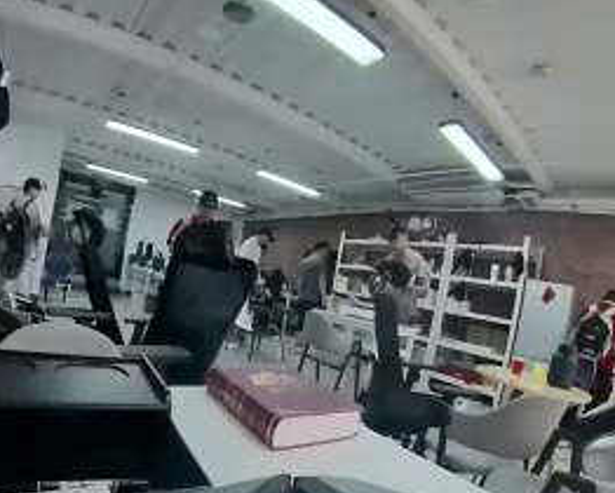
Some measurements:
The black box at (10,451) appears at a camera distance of 20.9 cm.
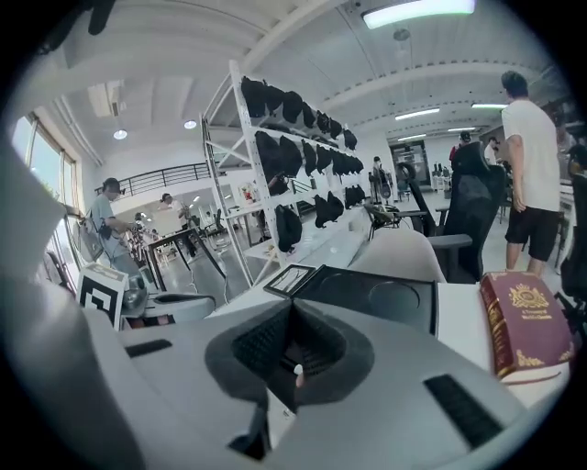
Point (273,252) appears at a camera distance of 88.4 cm.
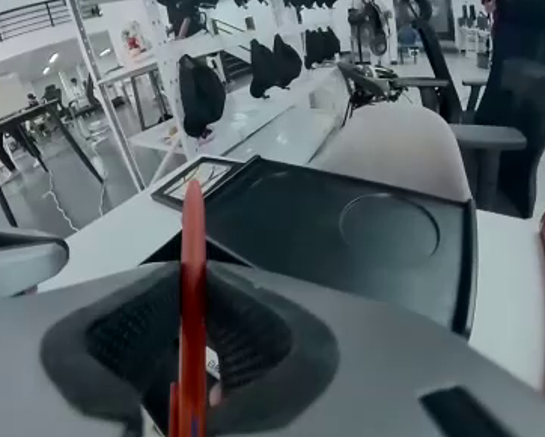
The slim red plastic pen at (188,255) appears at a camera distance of 11.8 cm.
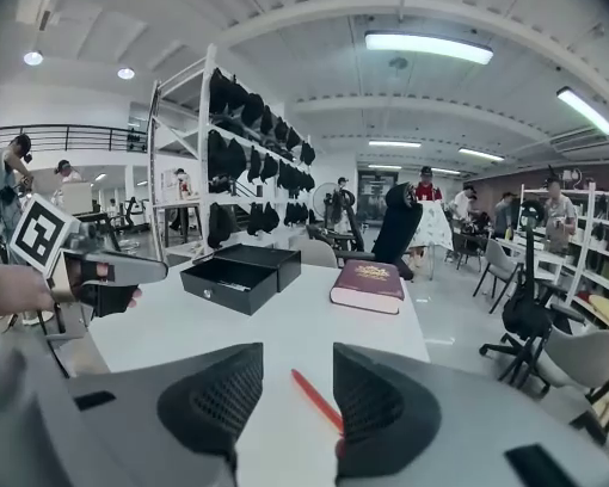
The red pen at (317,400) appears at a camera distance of 16.8 cm.
